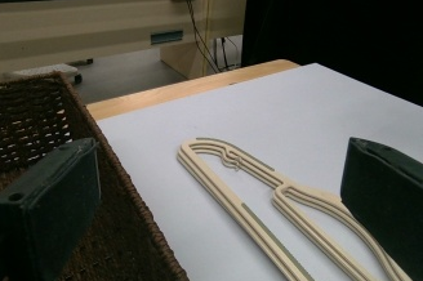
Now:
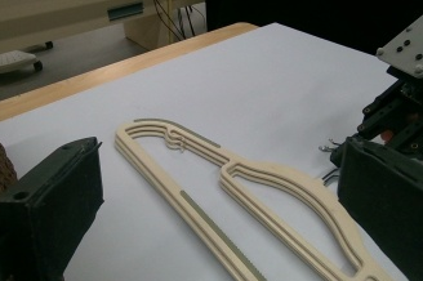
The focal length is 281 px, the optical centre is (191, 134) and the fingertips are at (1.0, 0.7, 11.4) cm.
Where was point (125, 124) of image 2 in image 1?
[189, 140]
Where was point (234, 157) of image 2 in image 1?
[286, 181]
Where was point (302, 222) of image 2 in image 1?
[351, 246]
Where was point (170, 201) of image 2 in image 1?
[232, 212]
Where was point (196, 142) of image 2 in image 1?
[252, 164]
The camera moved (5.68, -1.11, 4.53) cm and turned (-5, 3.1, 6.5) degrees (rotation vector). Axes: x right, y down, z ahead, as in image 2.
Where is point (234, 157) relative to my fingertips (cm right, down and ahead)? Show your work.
In image 1: (286, 181)
Lens distortion: small
Without the rotation = (286, 181) rotated by (5, -3.1, -6.5) degrees = (272, 146)
Shift in x = 272 - 234 = 38 px
Pixels from centre = 272 - 191 = 81 px
Depth = (focal length * move right - pixels from centre * move ahead) / shift = (281 * 5.68 - 81 * 4.53) / 38 = (1596.08 - 366.93) / 38 = 1229.15 / 38 = 32.3 cm
Right of the camera = (x - centre x) * depth / focal length = (234 - 191) * 32.3 / 281 = 4.9 cm
Down from the camera = (y - centre y) * depth / focal length = (157 - 134) * 32.3 / 281 = 2.6 cm
From the fingertips = (right, down, depth) - fingertips = (4.9, 2.6, 32.3) - (1.0, 0.7, 11.4) = (3.9, 1.9, 20.9) cm
If I closed now, would that point be between the fingertips? no
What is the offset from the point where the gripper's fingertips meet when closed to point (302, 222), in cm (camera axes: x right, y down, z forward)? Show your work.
In image 1: (351, 246)
Lens distortion: small
Without the rotation = (351, 246) rotated by (5, -3.1, -6.5) degrees = (337, 199)
Shift in x = 337 - 302 = 35 px
Pixels from centre = 337 - 191 = 146 px
Depth = (focal length * move right - pixels from centre * move ahead) / shift = (281 * 5.68 - 146 * 4.53) / 35 = (1596.08 - 661.38) / 35 = 934.7 / 35 = 26.7 cm
Right of the camera ~ 10.7 cm
Down from the camera ~ 8.5 cm
From the fingertips = (right, down, depth) - fingertips = (10.7, 8.5, 26.7) - (1.0, 0.7, 11.4) = (9.7, 7.8, 15.3) cm
If I closed now, would that point be between the fingertips? no
